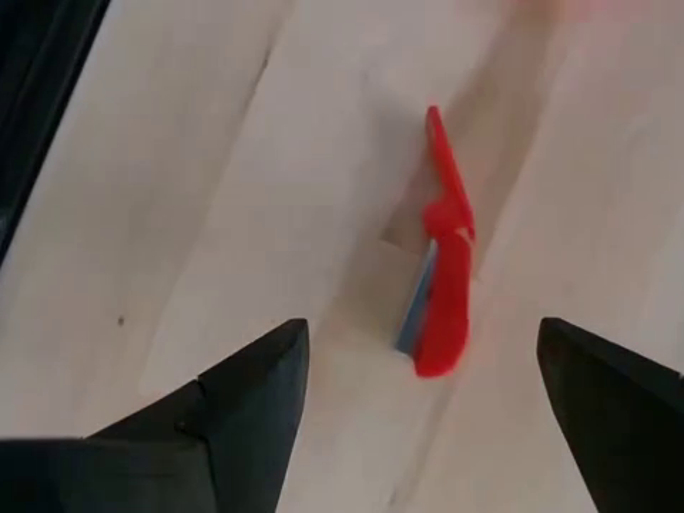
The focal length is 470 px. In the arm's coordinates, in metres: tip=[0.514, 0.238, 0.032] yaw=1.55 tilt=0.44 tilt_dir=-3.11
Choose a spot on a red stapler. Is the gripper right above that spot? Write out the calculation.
Red stapler: at (442, 250)
Where the gripper would land: (429, 328)
Gap right in the picture ≈ 0.004 m
Gap up in the picture ≈ 0.021 m
Picture right, in the arm's axes = (cos(yaw), sin(yaw)) = (cos(1.55), sin(1.55)) = (0.021, 1.000)
Picture up, in the arm's axes = (-sin(yaw), cos(yaw)) = (-1.000, 0.021)
Move = gap right · picture right + gap up · picture up = 0.004 · (0.021, 1.000) + 0.021 · (-1.000, 0.021) = (-0.021, 0.004) m
Target = tip + move = (0.514, 0.238) + (-0.021, 0.004) = (0.493, 0.242) m
Distance to move = √((-0.021)² + 0.004²) = 0.021 m
Lined up (within 0.02 m)? 0.021 ≥ 0.02, so no
